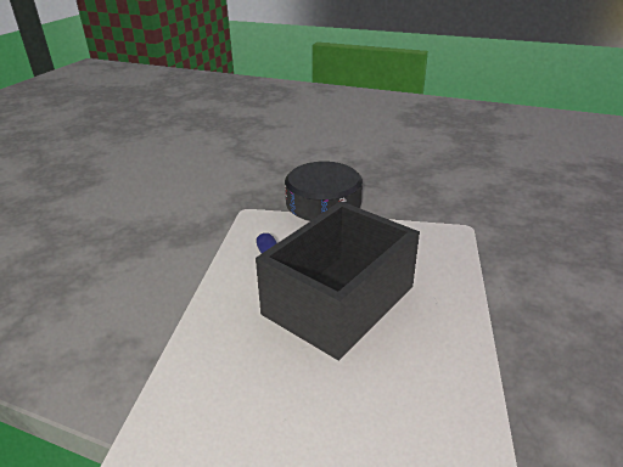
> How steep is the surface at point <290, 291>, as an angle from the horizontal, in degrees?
90
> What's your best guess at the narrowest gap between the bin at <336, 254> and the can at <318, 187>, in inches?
2
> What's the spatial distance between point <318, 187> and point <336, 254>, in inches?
4
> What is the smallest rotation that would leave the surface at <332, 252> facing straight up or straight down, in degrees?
90
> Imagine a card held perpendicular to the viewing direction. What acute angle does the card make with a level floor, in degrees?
56
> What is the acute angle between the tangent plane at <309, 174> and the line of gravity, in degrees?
90
